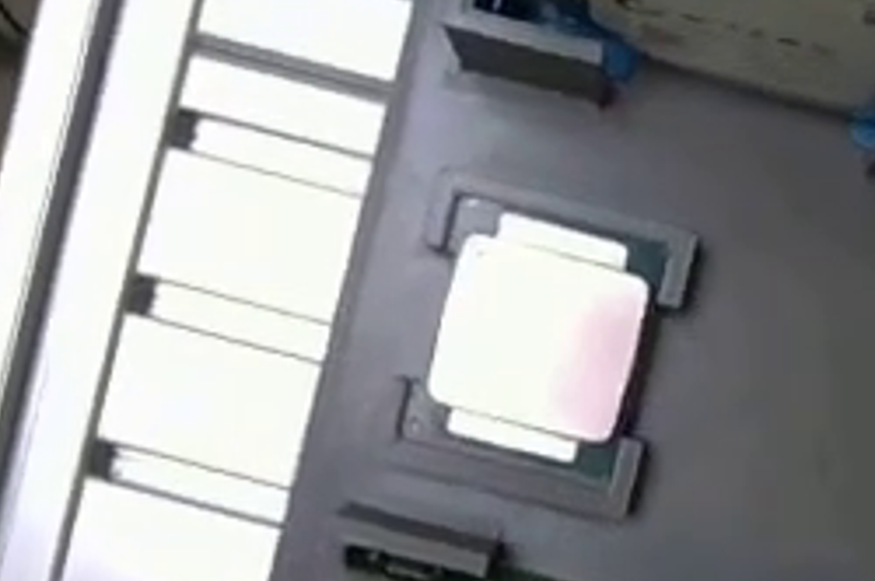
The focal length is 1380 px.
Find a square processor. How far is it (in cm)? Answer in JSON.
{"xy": [544, 323], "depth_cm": 29.8}
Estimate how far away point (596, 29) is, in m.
0.29
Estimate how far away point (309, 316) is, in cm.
31.9
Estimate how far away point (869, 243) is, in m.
0.31
